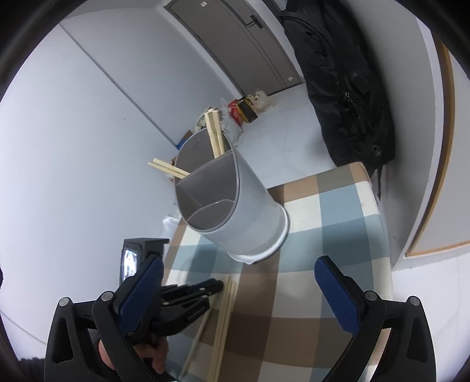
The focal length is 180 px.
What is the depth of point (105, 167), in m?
0.878
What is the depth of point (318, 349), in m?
0.138
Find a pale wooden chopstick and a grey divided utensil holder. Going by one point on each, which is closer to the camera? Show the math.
Pale wooden chopstick: at (159, 162), depth ≈ 24.2 cm
Grey divided utensil holder: at (224, 202), depth ≈ 21.1 cm
Compare the depths: 21.1 < 24.2
Closer to the camera: grey divided utensil holder
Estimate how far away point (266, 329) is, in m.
0.190
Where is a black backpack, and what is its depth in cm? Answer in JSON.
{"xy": [345, 88], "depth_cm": 21.1}
